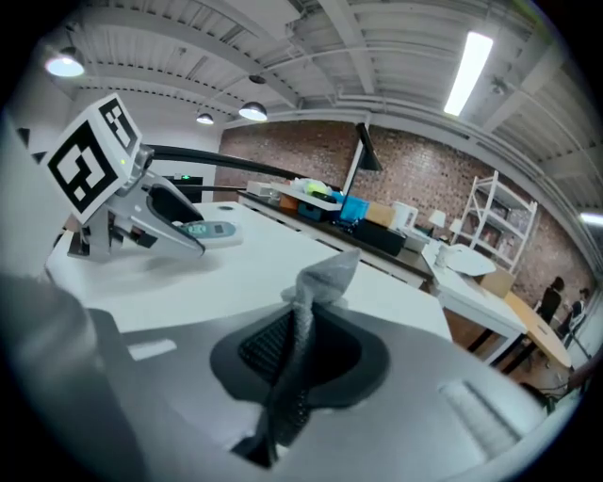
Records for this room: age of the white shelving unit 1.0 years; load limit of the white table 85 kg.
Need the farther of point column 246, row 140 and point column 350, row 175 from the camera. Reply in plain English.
Point column 246, row 140, by depth.
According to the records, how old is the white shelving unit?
1.0 years
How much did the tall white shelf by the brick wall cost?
I can't tell what the shelf cost from a photo.
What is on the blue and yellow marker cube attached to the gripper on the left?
The cube isn't blue and yellow; it is white with black square marker patterns.
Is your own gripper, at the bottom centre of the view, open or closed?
It looks closed, with its fingers together.
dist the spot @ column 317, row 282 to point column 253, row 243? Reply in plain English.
About 0.8 feet.
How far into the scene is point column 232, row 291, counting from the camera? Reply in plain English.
Approximately 0.6 feet.
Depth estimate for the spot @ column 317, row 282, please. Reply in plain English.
Estimated at 0.3 feet.
